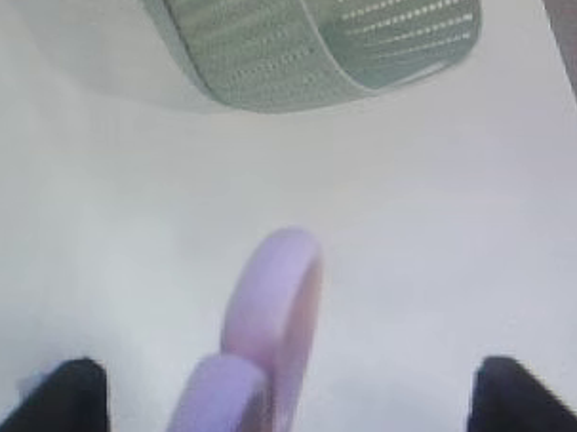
**Find the real distance, not the image one, between pixel (x=172, y=313) and pixel (x=536, y=412). [inches] Answer in JSON.**
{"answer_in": 13.5}

**Depth estimate for pixel (x=50, y=212), please. [inches] Answer in JSON.**
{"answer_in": 15.7}

**camera distance: pixel (x=172, y=313) less than pixel (x=515, y=109)? Answer in JSON.**
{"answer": true}

**Camera distance of pixel (x=378, y=313)? [inches] Answer in JSON.**
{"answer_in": 21.3}

**Compare the depth of pixel (x=376, y=111) and pixel (x=12, y=419); which is closer to the camera? Answer in JSON.**
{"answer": "pixel (x=12, y=419)"}

